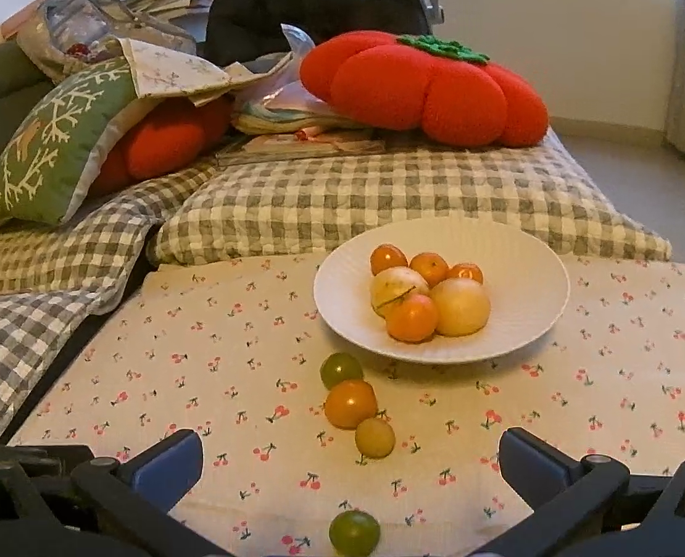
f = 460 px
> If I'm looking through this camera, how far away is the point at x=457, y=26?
Looks like 2.018 meters.
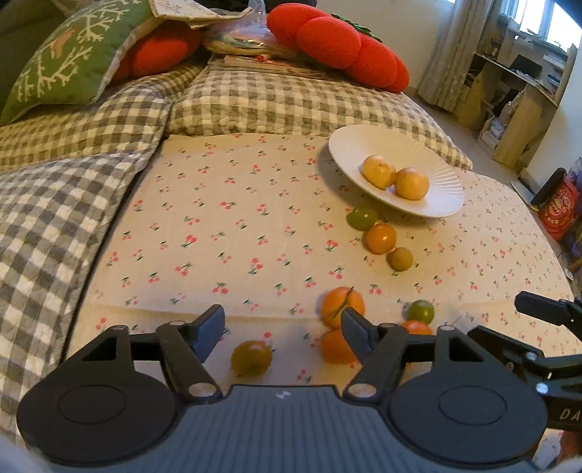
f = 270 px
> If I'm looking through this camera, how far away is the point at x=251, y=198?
Looks like 0.323 meters.
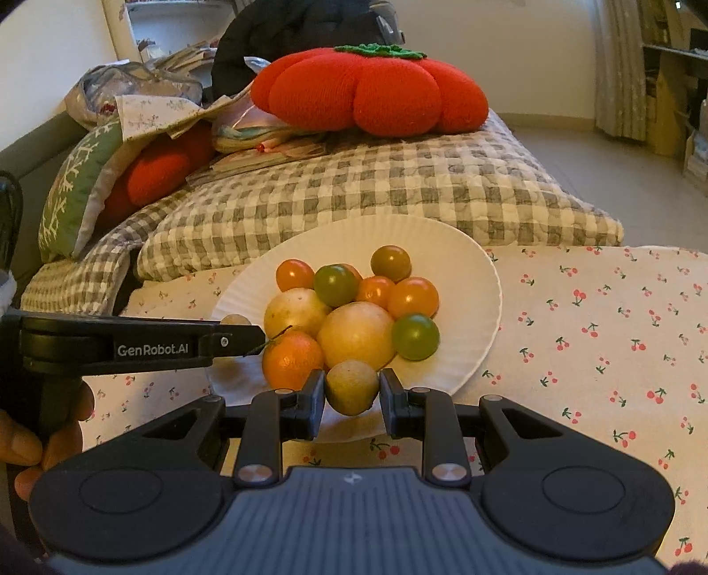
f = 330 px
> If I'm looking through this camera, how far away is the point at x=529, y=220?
Looks like 0.271 meters.
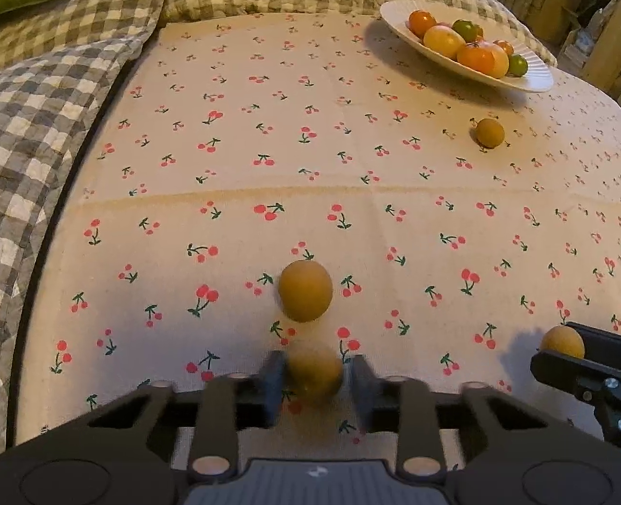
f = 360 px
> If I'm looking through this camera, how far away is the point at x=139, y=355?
Looks like 0.158 meters.
